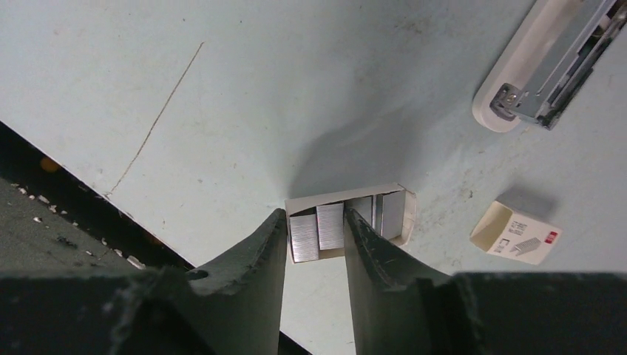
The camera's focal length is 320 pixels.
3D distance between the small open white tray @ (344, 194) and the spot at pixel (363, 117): 4 cm.
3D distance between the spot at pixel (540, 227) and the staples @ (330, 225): 14 cm.
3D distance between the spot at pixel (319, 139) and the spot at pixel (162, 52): 7 cm.
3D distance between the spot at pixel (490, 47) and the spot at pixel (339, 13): 8 cm.
